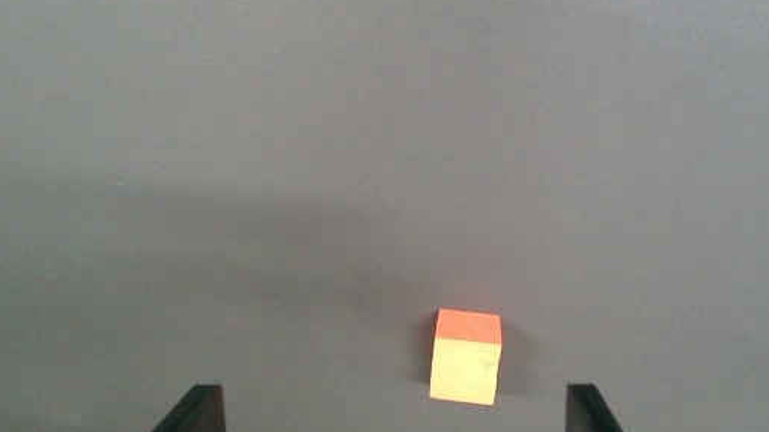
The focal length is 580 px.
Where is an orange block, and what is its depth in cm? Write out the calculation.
Pixel: (467, 354)
Edge pixels: (461, 400), (471, 314)
Size in the image = √((471 - 461)² + (400 - 314)²) = 87 px
Real size ≈ 8.1 cm
Depth = focal length · real size / size in the image = 580 · 8.1 / 87 = 54.0 cm
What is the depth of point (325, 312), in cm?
58.9
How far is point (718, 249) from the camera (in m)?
0.54
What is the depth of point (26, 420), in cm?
65.0
